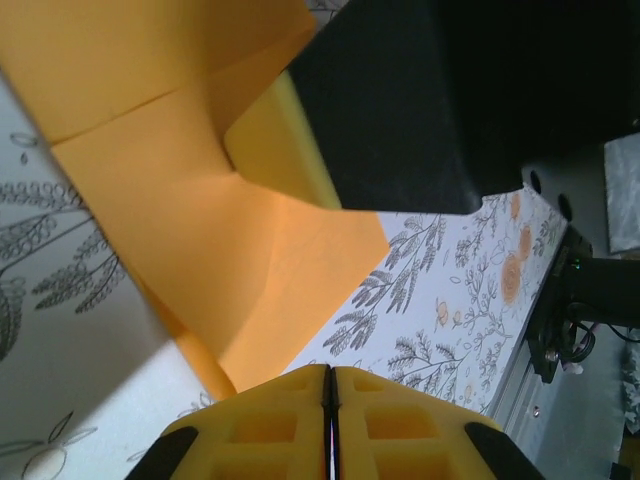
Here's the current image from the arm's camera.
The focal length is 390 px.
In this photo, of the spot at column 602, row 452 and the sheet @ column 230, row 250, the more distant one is the spot at column 602, row 452.
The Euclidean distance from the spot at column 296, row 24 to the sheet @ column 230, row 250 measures 8.3 cm.
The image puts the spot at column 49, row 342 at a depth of 8.9 cm.
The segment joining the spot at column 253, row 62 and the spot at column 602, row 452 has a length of 74.3 cm.
